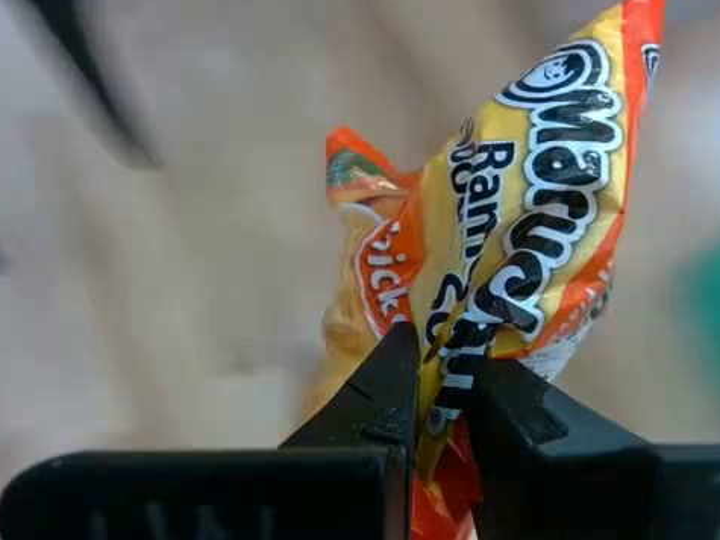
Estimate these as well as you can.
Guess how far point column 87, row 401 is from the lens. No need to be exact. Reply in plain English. The camera sees point column 87, row 401 at a depth of 22 centimetres.
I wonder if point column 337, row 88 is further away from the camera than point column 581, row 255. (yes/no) yes
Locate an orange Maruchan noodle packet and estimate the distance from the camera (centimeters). column 535, row 254, 8 centimetres
